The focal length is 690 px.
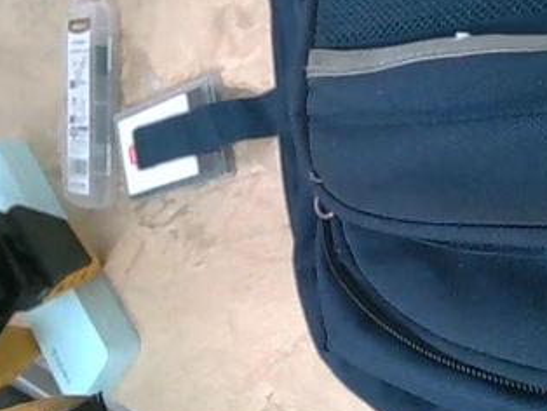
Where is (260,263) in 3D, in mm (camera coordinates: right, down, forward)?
(-6, 31, 367)

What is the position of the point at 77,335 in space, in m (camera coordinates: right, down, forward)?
(-0.123, 0.082, 0.452)

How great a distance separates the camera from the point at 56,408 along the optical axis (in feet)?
0.292

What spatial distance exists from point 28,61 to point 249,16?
23.3 cm

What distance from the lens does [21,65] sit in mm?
529

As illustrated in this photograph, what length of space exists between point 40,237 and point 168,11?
15.3 cm

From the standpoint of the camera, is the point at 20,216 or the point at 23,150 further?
the point at 23,150

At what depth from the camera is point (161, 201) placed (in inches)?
16.64

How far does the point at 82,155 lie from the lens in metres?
0.442

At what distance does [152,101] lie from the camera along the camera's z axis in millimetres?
413

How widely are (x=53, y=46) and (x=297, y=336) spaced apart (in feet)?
0.931

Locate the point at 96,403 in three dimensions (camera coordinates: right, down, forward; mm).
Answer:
(-24, 27, 97)

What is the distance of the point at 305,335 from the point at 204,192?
10.3 cm

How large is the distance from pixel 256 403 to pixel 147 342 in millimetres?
97

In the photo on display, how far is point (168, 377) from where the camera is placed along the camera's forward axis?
1.408 feet

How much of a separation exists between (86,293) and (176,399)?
92mm

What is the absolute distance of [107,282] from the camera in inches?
18.41

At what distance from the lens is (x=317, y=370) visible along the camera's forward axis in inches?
13.56

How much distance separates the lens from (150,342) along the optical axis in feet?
1.442
